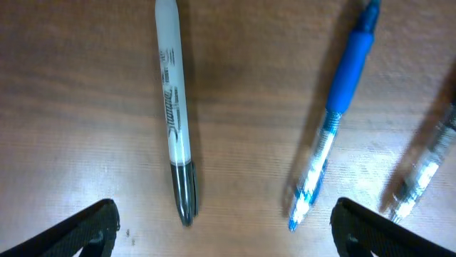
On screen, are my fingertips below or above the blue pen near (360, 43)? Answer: below
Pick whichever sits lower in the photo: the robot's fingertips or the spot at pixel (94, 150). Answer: the robot's fingertips
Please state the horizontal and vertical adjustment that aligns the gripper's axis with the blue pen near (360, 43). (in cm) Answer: right 6cm / up 6cm
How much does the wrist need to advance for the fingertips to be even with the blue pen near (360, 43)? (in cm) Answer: approx. 5cm
